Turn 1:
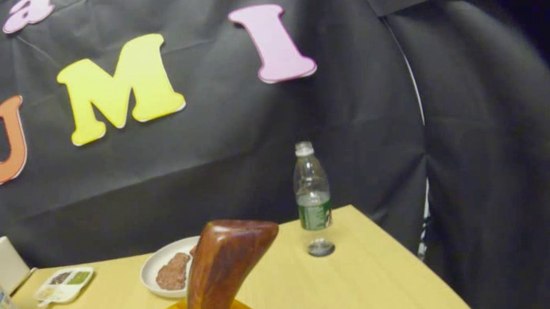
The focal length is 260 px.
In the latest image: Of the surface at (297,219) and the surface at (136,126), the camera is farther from the surface at (297,219).
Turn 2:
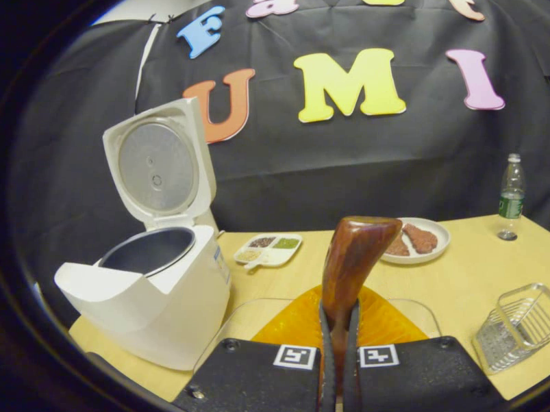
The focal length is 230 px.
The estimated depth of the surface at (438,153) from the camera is 54.4 centimeters.
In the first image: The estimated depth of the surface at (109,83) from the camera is 61.6 centimeters.
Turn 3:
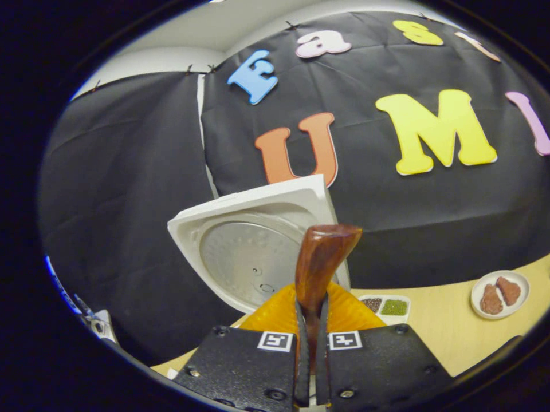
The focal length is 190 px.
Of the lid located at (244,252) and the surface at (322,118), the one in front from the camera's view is the lid located at (244,252).
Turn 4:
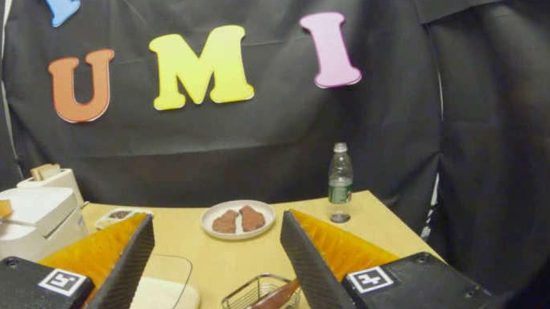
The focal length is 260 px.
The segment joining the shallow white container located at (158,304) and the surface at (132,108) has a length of 75.1 centimeters.
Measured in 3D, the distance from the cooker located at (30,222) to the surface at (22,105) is 78.7 centimeters.
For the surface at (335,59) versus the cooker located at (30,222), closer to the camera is the cooker located at (30,222).
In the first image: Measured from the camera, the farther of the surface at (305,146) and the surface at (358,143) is the surface at (358,143).
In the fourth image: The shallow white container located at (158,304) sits 34.0 centimeters from the camera.
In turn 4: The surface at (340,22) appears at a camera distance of 81.1 centimeters.
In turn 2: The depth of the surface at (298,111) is 66.5 centimeters.
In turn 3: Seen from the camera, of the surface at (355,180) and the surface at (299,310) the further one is the surface at (355,180).
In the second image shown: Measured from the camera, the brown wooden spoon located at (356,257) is 8.9 centimeters away.
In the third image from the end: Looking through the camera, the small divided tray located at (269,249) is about 56.8 centimeters away.
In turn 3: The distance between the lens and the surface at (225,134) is 77.5 centimeters.
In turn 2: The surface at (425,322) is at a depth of 22.3 centimeters.
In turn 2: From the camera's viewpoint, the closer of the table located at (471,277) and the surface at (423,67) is the table located at (471,277).
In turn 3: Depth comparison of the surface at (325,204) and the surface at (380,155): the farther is the surface at (380,155).
